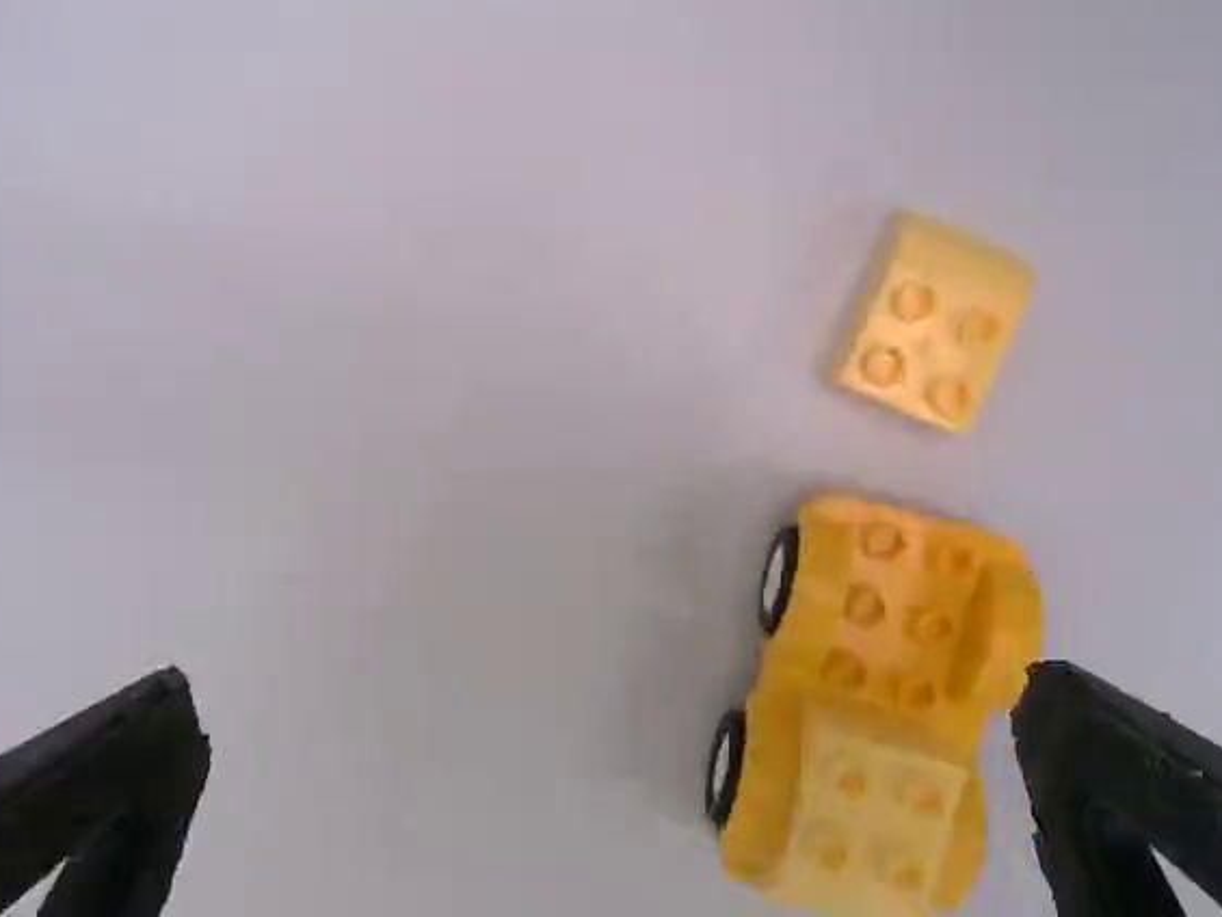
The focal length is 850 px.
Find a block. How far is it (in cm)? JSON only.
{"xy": [939, 312], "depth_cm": 19.2}
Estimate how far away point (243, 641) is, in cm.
22.3
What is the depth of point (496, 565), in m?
0.219
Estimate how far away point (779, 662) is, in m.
0.195
